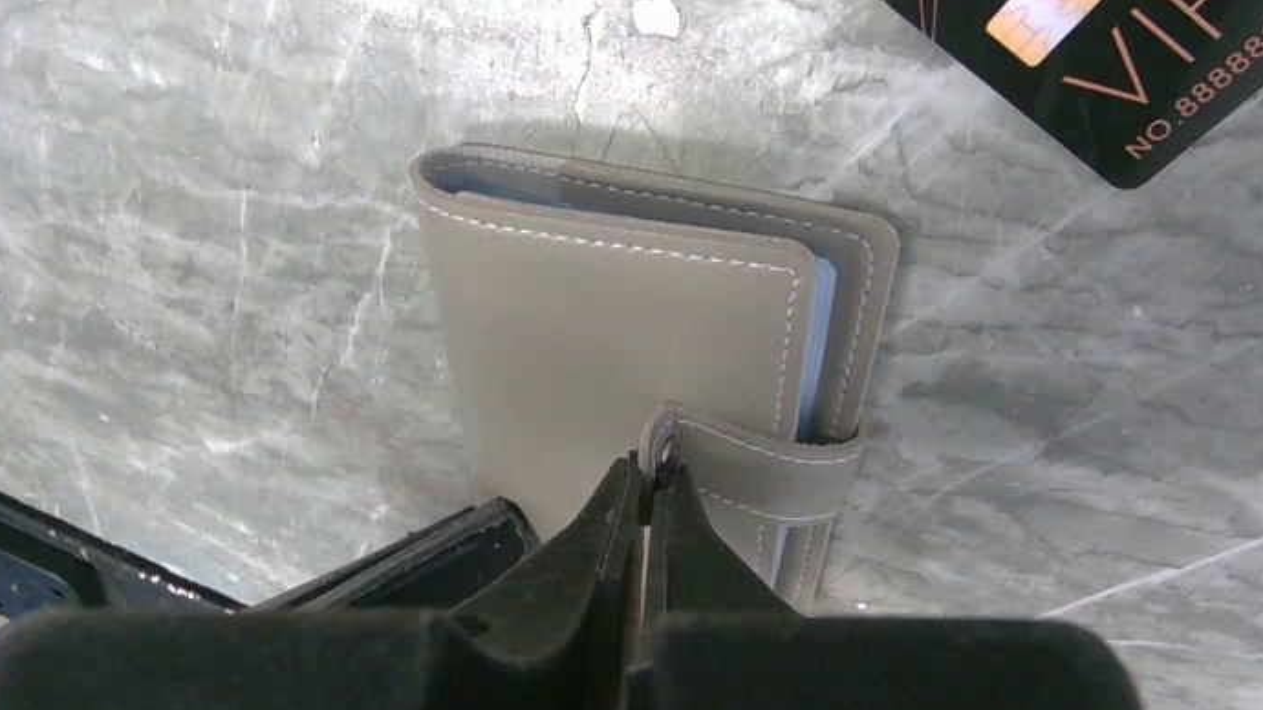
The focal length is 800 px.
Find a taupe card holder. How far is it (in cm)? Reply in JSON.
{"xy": [659, 304], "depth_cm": 13.4}
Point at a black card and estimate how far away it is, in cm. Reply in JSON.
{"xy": [1122, 35], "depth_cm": 9.6}
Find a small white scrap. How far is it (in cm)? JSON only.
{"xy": [654, 13], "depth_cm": 11.7}
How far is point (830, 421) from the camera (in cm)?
14.8
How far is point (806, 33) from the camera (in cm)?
11.3
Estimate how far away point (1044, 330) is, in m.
0.13
